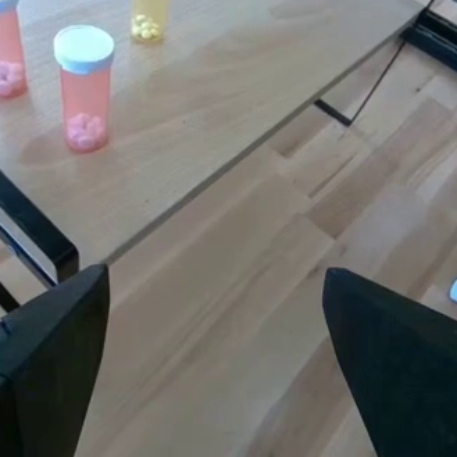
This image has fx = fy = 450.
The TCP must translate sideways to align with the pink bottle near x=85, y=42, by 5.4 cm left.
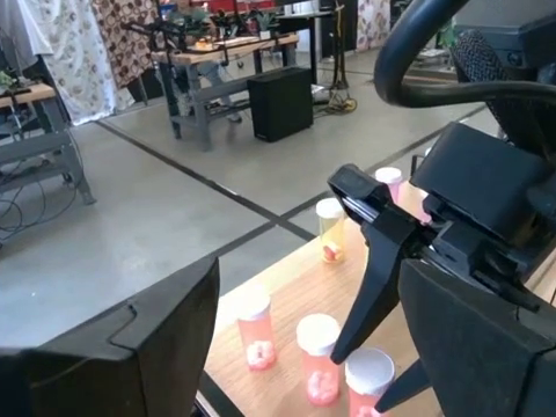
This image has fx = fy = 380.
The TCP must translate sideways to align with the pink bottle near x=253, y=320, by 3.0 cm left.
